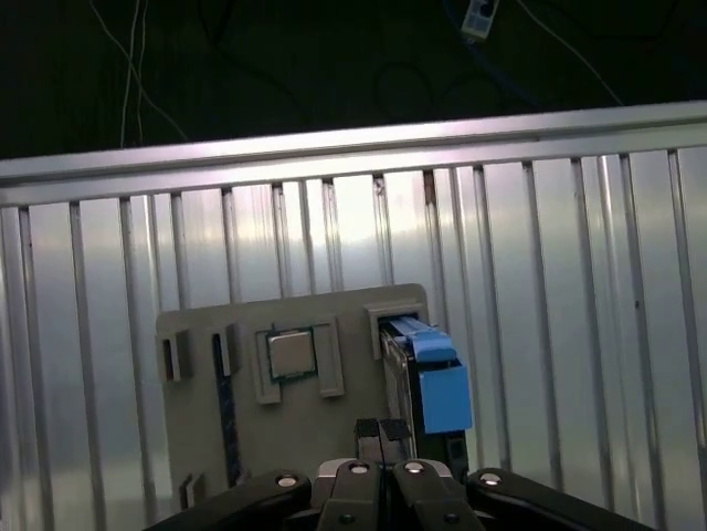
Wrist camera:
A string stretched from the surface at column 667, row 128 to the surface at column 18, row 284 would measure 0.532 m.
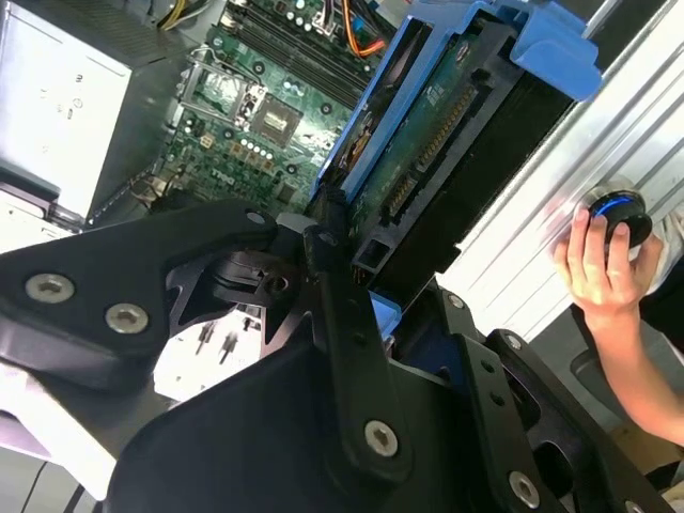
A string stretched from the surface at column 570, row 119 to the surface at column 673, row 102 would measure 0.103 m.
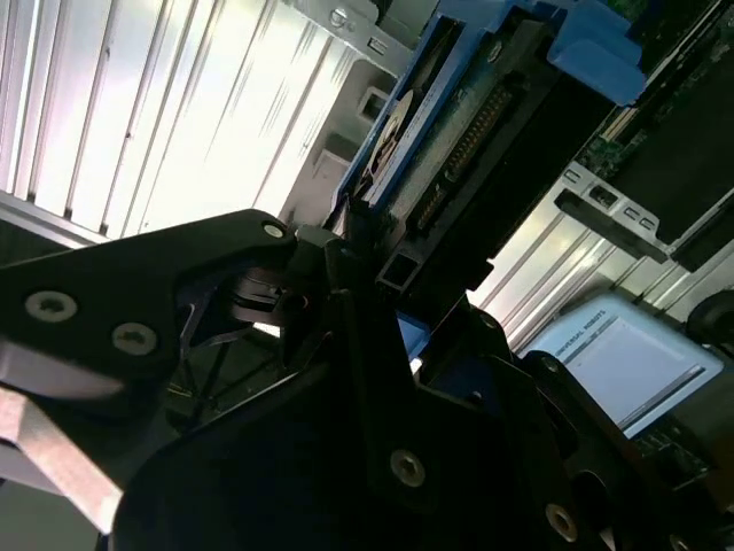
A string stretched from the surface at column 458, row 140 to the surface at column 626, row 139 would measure 0.413 m.
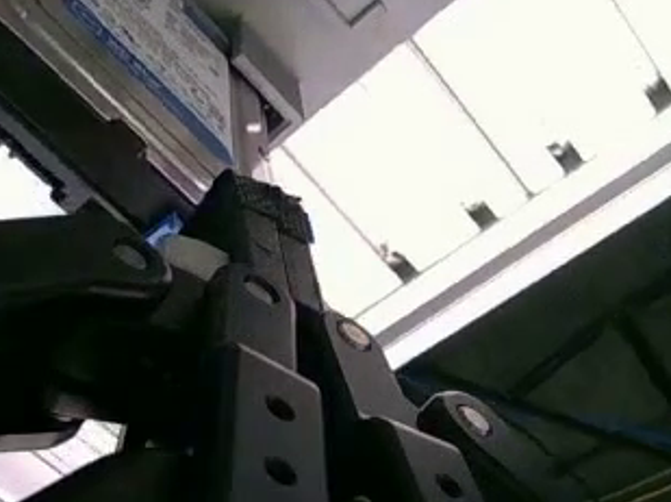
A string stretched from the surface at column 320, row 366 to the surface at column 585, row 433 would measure 1.428 m.
